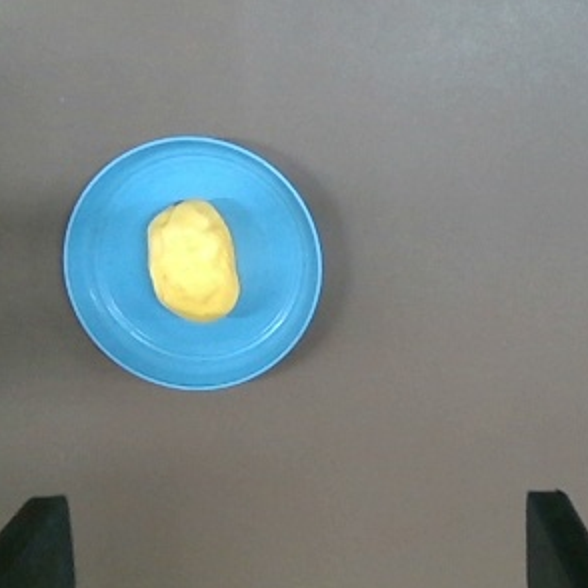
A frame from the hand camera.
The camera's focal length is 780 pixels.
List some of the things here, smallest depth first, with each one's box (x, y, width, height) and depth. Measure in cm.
- yellow lump: [148, 200, 92, 122], 55.4 cm
- blue plate: [64, 136, 258, 254], 60.4 cm

